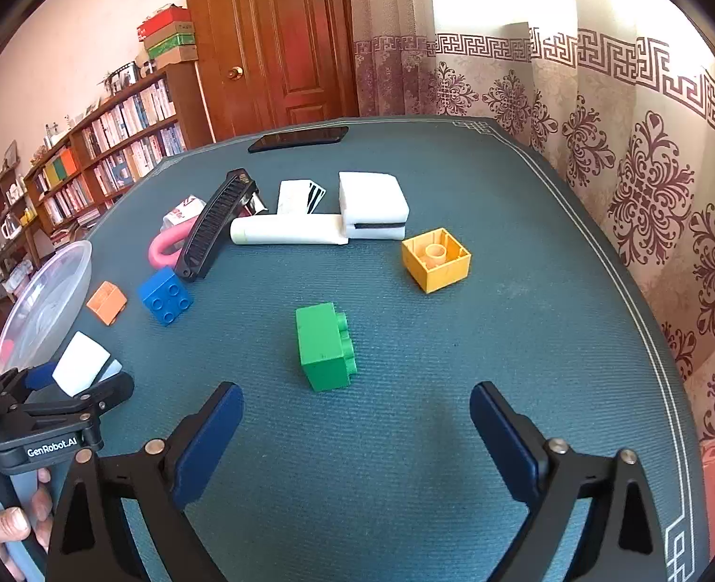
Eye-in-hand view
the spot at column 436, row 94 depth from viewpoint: 528 mm
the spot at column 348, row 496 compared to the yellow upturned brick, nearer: The spot at column 348, row 496
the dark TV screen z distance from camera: Not in the image
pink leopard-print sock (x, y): Not in view
